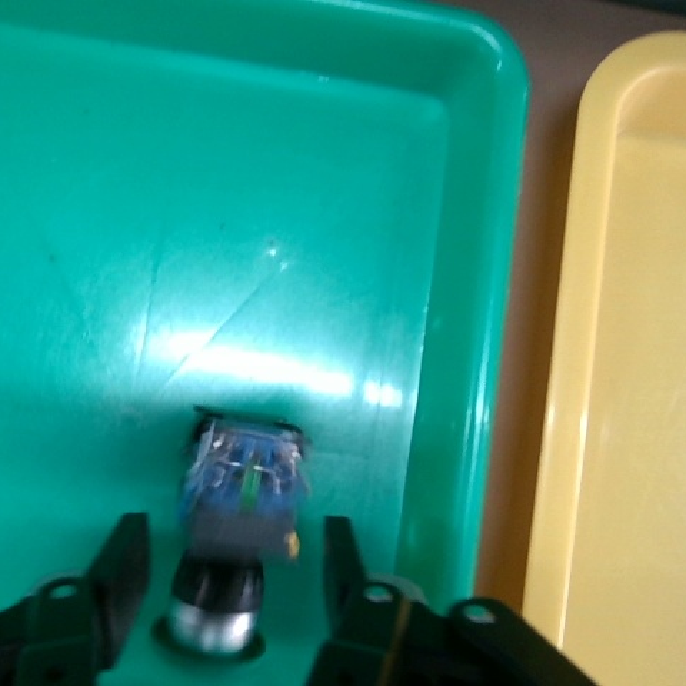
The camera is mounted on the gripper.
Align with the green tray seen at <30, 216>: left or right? left
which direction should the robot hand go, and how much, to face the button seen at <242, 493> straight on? right by 1 millimeter / up by 18 millimeters
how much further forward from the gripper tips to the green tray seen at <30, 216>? 58 millimeters
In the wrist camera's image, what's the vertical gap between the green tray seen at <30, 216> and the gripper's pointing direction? up by 103 millimeters
